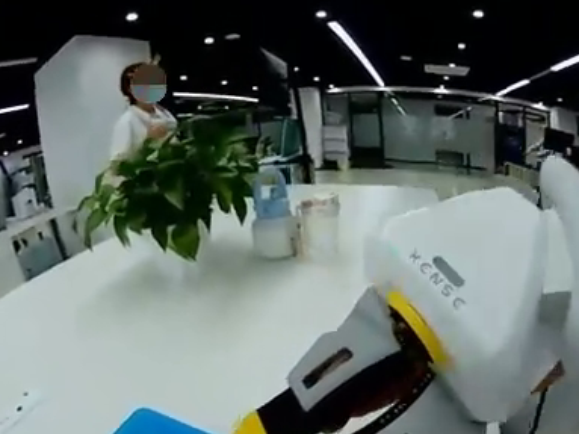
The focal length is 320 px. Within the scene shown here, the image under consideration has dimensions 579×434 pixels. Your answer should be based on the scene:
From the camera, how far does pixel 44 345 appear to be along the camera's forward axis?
16.55 inches

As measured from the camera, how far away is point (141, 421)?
0.235 m

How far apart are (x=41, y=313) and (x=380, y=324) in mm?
738

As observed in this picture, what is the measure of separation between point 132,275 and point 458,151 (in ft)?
18.920

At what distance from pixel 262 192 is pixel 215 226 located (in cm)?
39.5

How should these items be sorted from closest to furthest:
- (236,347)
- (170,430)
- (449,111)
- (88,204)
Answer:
(170,430), (236,347), (88,204), (449,111)

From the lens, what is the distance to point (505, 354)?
58 millimetres

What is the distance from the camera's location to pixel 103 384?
1.104 ft

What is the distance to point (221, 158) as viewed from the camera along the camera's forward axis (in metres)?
0.620

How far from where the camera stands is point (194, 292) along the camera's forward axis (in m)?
0.591

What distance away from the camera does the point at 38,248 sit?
8.292 feet

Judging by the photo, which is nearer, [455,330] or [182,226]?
[455,330]

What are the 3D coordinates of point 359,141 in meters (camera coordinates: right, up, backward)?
(1.231, 1.365, -5.440)

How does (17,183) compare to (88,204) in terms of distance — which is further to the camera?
(17,183)

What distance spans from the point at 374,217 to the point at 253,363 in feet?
2.426

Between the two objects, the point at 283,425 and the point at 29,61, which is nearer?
the point at 283,425

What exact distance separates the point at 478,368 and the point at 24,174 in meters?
5.534

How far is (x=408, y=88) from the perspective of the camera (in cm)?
508.6

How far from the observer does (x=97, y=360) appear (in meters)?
0.388

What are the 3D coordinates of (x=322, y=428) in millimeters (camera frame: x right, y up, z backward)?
(19, -102, -130)

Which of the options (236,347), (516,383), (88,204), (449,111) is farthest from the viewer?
(449,111)

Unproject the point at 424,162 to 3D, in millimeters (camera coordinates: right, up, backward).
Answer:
(2417, 1066, -5341)

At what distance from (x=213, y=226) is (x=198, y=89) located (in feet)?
14.331
